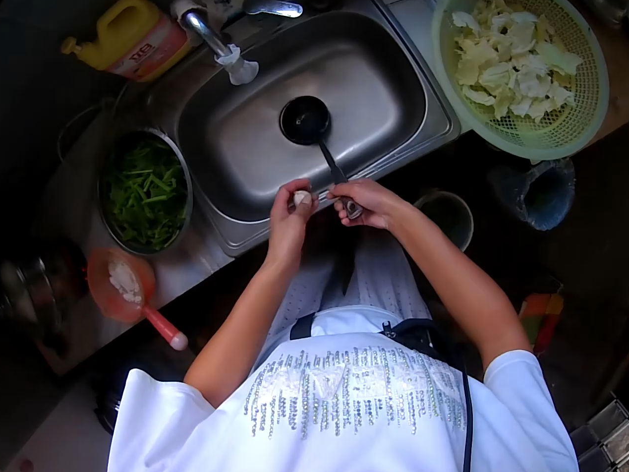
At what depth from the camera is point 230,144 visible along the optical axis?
68.8cm

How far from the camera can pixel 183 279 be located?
637 millimetres

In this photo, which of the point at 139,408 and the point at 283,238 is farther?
the point at 283,238

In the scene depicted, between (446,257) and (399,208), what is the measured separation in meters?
0.092

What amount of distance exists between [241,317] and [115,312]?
434 mm

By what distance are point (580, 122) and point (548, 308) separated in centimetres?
97.2

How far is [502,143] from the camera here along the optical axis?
426 millimetres

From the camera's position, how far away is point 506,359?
0.274 m

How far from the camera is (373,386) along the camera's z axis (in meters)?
0.237

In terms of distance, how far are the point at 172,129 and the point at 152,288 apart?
0.359m

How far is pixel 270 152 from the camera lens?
71.3 centimetres

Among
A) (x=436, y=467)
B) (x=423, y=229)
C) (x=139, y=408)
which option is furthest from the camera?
(x=423, y=229)

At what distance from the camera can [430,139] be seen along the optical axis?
524mm

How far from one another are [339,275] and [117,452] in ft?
1.941

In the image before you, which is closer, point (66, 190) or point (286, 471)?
point (286, 471)

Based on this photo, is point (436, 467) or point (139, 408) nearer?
point (436, 467)

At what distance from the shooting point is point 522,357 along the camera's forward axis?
26.4 cm

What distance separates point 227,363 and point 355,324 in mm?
189

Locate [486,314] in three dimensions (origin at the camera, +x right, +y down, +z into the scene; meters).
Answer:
(0.211, 0.093, 0.323)

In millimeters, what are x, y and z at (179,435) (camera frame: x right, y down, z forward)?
(-124, 179, 214)

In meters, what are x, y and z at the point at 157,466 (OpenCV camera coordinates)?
(-0.129, 0.183, 0.169)

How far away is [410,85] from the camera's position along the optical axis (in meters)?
0.547

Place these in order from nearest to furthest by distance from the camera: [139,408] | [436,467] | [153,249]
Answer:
[436,467], [139,408], [153,249]
